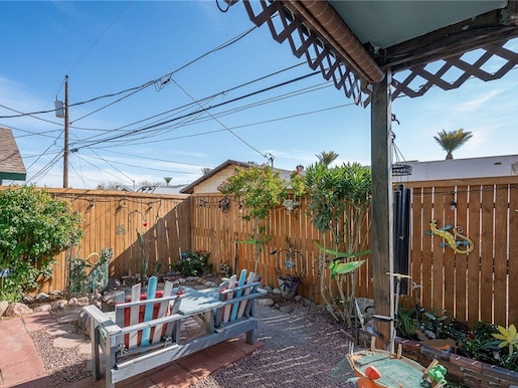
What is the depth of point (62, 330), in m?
3.62
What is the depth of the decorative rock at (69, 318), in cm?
405.1
